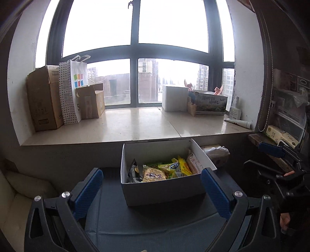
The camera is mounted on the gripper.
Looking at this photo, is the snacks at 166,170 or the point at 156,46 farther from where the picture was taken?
point at 156,46
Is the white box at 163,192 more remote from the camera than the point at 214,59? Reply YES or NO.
NO.
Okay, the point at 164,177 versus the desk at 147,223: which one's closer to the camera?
desk at 147,223
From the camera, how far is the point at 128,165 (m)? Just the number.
0.499
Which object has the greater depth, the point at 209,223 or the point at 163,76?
point at 163,76
